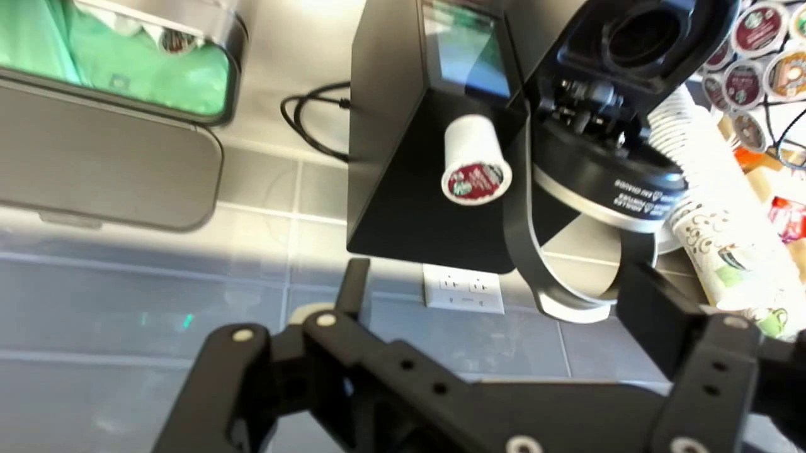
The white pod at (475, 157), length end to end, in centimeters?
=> around 6.4 cm
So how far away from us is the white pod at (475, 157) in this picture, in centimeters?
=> around 29.2 cm
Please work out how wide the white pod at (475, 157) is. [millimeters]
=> around 41 mm
